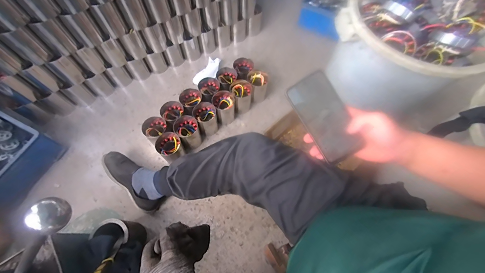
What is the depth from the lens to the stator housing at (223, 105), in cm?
97.0
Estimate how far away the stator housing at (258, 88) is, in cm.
101.5
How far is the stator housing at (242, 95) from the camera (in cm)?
98.4
